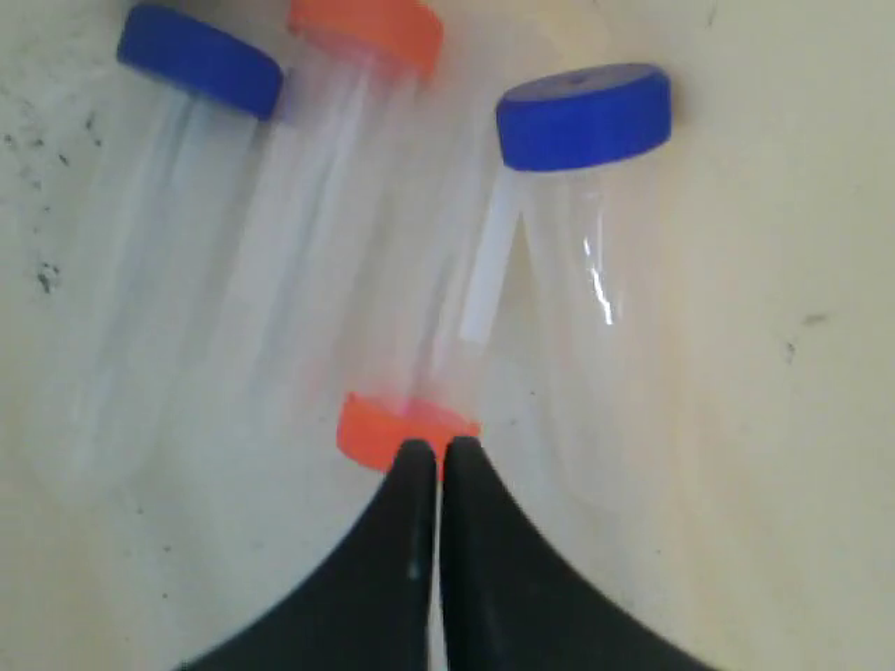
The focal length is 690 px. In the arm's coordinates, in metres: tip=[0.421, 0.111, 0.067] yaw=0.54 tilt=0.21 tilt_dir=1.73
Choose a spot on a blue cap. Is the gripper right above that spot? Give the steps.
Blue cap: pixel (169, 45)
Going straight down, the gripper lands at: (421, 384)
Offset right in the image ~ -0.054 m
Offset up in the image ~ 0.079 m
Image right, in the arm's axes = (cos(yaw), sin(yaw)) = (cos(0.54), sin(0.54)) = (0.858, 0.514)
Image up, in the arm's axes = (-sin(yaw), cos(yaw)) = (-0.514, 0.858)
Move = offset right * image right + offset up * image up = -0.054 * (0.858, 0.514) + 0.079 * (-0.514, 0.858) = (-0.087, 0.040) m
Goal = tip + move = (0.421, 0.111) + (-0.087, 0.040) = (0.334, 0.151) m
Length of the move = sqrt((-0.087)**2 + 0.040**2) = 0.096 m
Lined up (within 0.02 m)? 0.096 >= 0.02, so no
